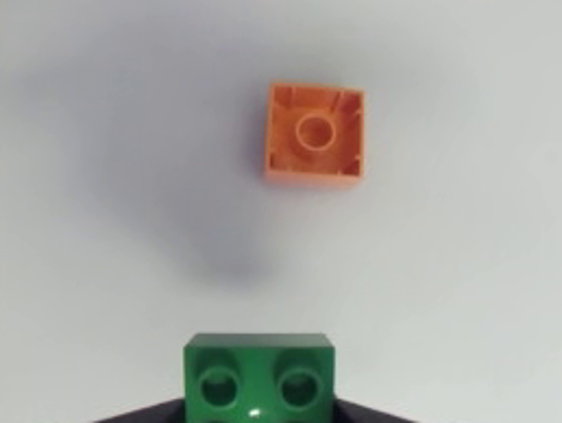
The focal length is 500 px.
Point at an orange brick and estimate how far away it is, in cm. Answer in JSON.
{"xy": [312, 136], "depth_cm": 15.8}
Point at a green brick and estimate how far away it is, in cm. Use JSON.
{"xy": [258, 408], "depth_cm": 9.7}
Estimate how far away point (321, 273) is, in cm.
17.6
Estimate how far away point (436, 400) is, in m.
0.176
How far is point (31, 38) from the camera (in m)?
0.176
